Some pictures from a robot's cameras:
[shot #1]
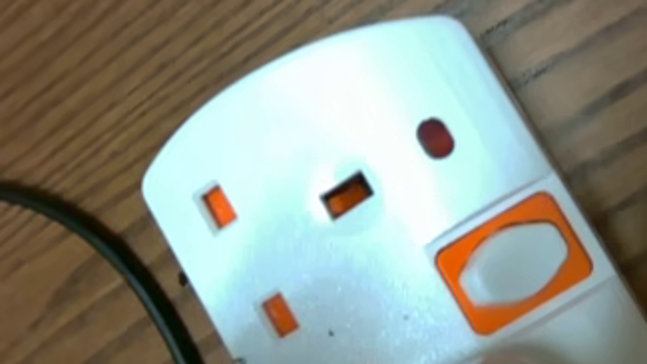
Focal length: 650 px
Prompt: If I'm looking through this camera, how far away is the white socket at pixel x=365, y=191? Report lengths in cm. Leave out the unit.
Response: 10.8

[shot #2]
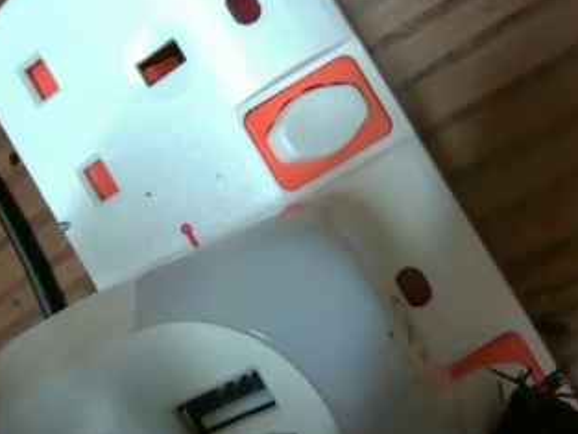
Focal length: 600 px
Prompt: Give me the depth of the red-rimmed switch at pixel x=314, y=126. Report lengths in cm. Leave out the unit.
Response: 10.2

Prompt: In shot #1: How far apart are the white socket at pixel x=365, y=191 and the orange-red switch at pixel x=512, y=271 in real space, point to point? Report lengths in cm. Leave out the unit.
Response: 2.7

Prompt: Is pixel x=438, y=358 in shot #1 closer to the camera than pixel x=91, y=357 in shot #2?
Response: no

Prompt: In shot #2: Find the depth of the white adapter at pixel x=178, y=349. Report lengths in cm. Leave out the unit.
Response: 7.5

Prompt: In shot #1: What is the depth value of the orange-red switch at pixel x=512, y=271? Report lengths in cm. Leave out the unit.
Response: 9.9

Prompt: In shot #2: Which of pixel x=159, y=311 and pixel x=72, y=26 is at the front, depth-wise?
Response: pixel x=159, y=311

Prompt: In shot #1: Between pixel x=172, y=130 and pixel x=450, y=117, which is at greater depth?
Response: pixel x=172, y=130

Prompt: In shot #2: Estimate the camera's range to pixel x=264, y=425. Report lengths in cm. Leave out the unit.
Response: 7.4

